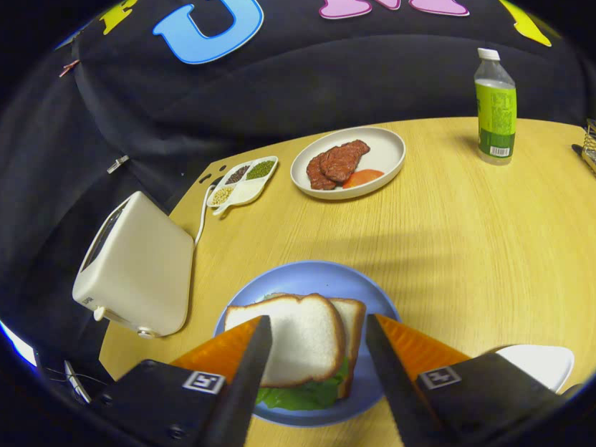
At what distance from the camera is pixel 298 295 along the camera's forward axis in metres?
0.23

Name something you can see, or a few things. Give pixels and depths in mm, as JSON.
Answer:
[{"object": "blue plate", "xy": [313, 280], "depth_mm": 237}, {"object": "leafy greens", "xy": [302, 392], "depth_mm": 135}]

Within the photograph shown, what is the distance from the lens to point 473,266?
185 mm

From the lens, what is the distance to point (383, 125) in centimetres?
46.1

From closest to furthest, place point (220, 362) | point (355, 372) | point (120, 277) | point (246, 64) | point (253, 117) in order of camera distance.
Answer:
point (220, 362)
point (355, 372)
point (120, 277)
point (246, 64)
point (253, 117)

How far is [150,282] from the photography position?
10.04 inches

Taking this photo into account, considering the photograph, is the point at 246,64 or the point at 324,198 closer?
the point at 324,198

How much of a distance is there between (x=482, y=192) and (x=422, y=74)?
354 mm

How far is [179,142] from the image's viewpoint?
28.57 inches

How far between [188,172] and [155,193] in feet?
0.64

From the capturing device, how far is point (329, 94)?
47.8 cm

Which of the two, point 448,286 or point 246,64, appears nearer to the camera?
point 448,286

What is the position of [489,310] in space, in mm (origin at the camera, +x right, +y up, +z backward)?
(173, -92, -147)

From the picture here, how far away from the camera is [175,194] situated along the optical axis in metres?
0.91

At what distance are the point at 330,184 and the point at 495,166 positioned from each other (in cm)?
26.7

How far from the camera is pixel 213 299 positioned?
0.968 feet

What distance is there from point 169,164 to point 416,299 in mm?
961

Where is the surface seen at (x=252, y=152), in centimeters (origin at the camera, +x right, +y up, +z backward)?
(-13.1, 22.9, -62.6)
